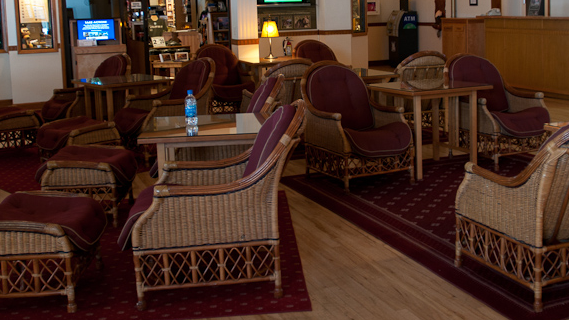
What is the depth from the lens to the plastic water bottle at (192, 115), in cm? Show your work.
Opposite edges: (189, 89), (191, 136)
Physical size across the view ≈ 31.2 cm
Size in pixels = √((191 - 189)² + (136 - 89)²) = 47 px
Focal length ≈ 700 px
Distance from the camera = focal length · physical size / size in pixels = 700 · 31.2 / 47 = 464.7 cm
